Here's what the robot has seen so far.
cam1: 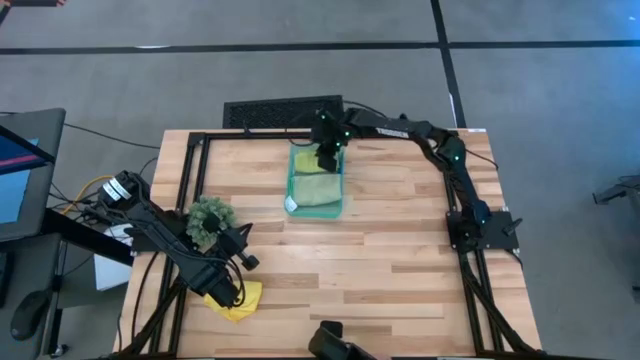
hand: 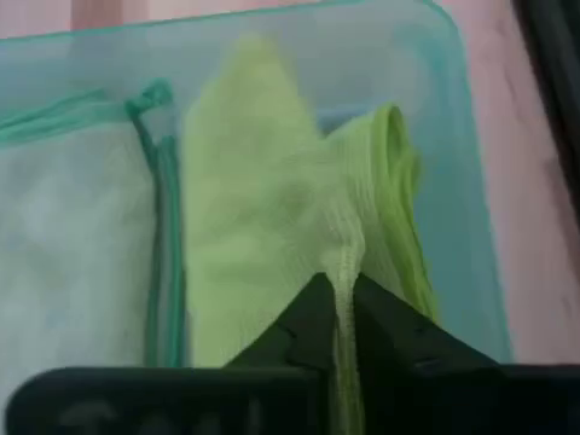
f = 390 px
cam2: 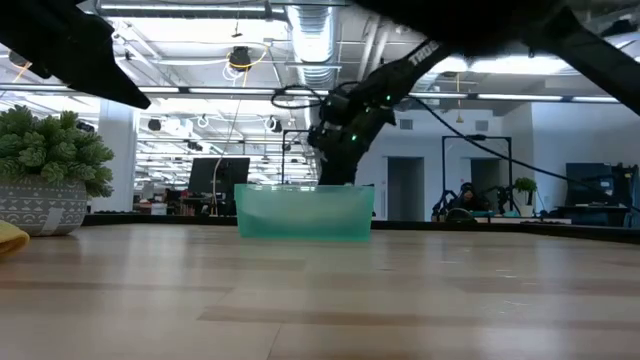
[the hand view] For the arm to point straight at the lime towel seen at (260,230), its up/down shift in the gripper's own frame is 12 mm up.
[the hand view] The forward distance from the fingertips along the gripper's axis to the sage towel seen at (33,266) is 30 mm.
